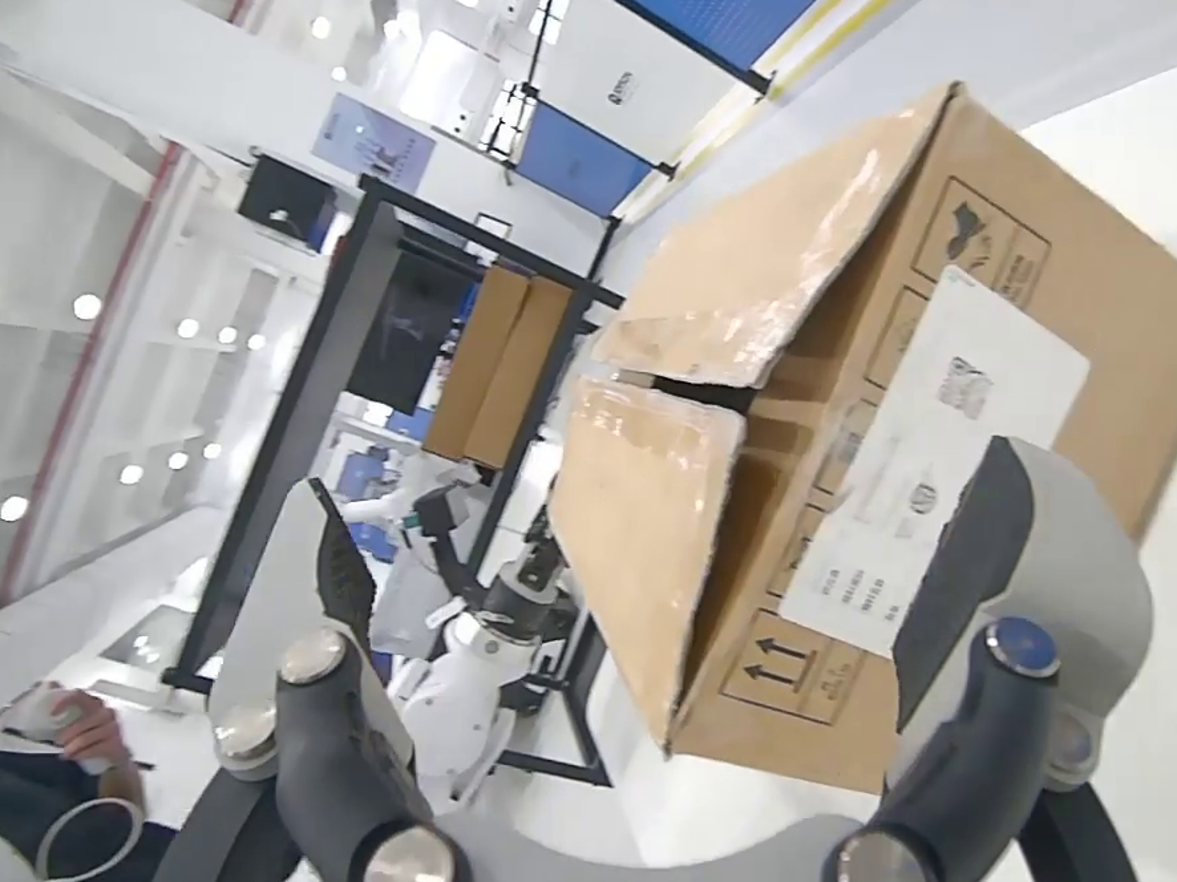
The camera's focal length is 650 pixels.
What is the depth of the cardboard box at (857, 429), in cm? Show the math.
Real size ≈ 25.7 cm
Opposite edges: (616, 662), (1097, 198)
Size in pixels = sqrt((1097 - 616)^2 + (662 - 198)^2) = 668 px
Distance = focal length * real size / size in pixels = 650 * 25.7 / 668 = 25.0 cm
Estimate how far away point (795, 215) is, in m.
0.27
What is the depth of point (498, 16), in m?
5.14
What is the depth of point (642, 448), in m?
0.32
